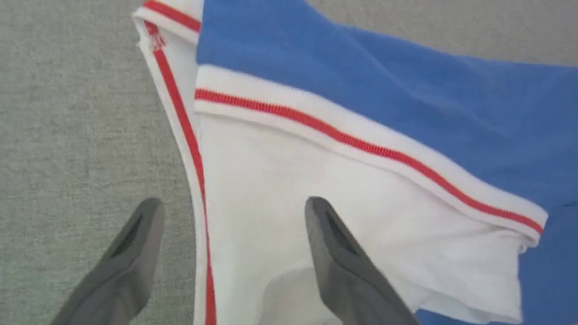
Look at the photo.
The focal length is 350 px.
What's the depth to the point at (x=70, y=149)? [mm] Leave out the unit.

136

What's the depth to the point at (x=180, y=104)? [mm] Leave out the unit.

151

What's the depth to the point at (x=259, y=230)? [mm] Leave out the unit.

136

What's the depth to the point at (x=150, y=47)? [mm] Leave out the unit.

148

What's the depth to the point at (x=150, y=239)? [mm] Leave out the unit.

84

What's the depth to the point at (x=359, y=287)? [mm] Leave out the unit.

75

